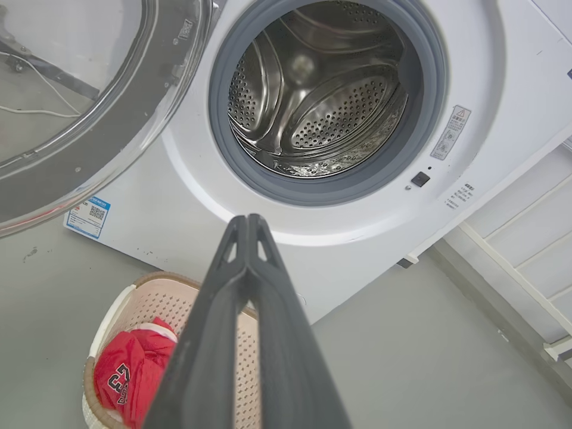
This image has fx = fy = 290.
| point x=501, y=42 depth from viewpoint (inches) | 15.1 |
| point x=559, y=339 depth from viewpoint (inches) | 69.7 |
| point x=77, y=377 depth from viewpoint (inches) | 16.9 |
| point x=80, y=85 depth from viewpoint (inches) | 9.7 |
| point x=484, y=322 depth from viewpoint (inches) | 61.3 |
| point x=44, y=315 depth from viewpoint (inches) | 18.0 |
